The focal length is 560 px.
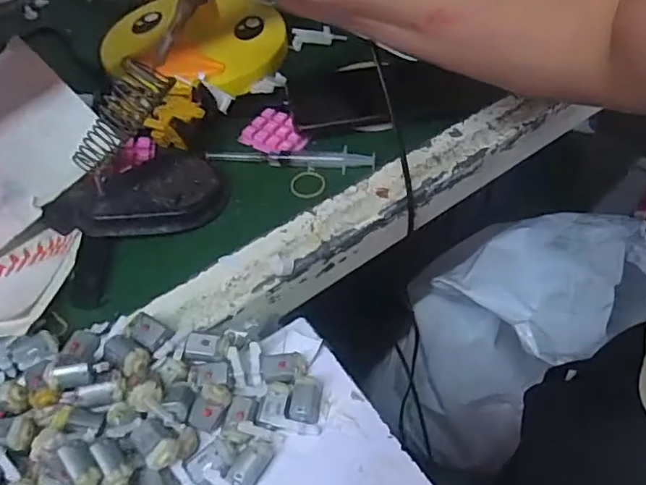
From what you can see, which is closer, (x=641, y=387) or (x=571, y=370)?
(x=641, y=387)

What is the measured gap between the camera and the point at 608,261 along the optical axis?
63.0 centimetres

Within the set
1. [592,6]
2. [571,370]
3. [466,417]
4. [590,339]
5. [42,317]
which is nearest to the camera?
[592,6]

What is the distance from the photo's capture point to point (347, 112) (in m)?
0.782

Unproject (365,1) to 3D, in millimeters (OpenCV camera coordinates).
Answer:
(28, -159, 366)

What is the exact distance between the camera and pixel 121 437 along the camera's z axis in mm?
339

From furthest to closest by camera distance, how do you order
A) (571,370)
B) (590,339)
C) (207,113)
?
(590,339) > (207,113) > (571,370)

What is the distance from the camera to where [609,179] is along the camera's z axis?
1.362 metres

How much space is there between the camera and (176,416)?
347 mm

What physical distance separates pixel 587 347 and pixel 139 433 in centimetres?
47.7

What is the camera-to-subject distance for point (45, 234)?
468 millimetres

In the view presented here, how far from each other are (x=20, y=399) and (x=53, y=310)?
8.1 centimetres

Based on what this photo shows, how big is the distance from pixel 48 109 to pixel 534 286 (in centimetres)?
55.3

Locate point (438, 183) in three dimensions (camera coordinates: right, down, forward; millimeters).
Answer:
(97, -50, 464)

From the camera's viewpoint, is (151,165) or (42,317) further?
(151,165)

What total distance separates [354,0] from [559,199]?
1.197 meters

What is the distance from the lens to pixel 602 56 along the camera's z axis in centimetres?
37.2

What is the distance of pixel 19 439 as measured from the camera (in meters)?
0.346

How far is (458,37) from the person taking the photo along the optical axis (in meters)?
0.379

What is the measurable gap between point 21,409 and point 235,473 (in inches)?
5.55

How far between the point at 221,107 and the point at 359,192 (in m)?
0.173

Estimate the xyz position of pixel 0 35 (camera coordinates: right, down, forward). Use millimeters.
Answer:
(-370, -239, 672)
